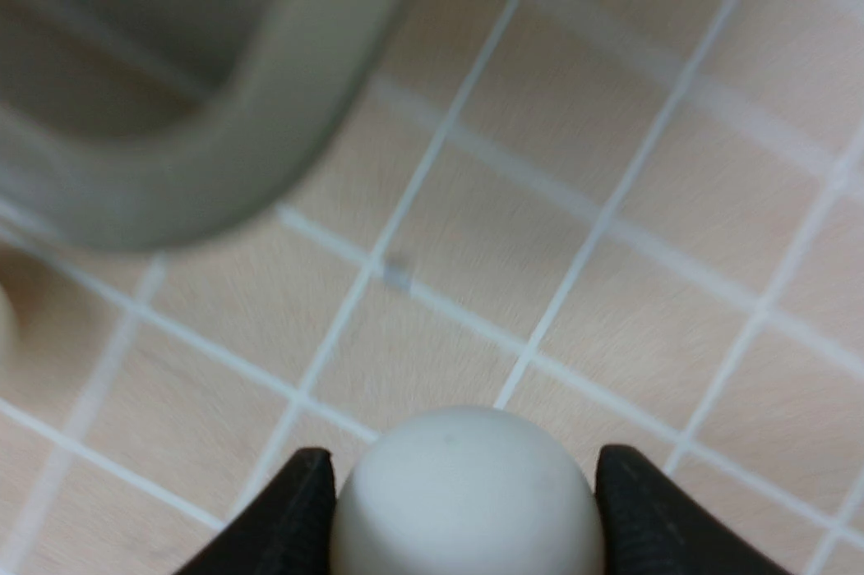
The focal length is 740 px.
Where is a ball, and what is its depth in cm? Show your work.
Pixel: (468, 508)
Opposite edges: (338, 499), (593, 499)
Size in the image = 593 - 338 = 255 px
Real size: about 3.7 cm
Distance from the camera = focal length * real size / size in the image = 740 * 3.7 / 255 = 10.7 cm
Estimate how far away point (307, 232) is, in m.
0.185
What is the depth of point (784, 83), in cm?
18.4
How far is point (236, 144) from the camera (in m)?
0.092
